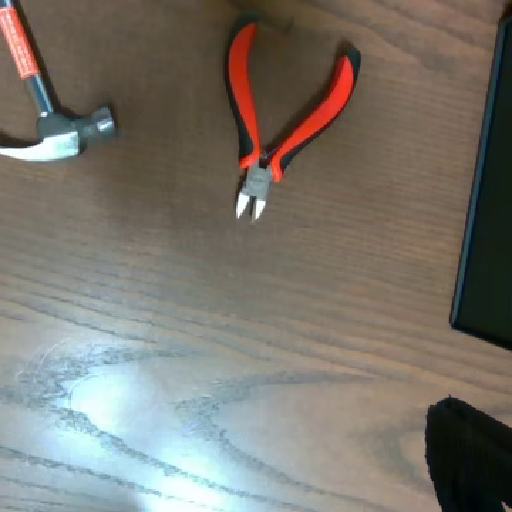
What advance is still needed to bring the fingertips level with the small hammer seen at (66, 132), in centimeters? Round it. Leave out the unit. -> 16
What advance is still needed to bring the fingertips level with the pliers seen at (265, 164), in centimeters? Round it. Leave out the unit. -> 17
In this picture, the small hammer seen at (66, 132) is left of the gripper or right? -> left
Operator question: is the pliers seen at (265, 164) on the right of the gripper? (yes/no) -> yes
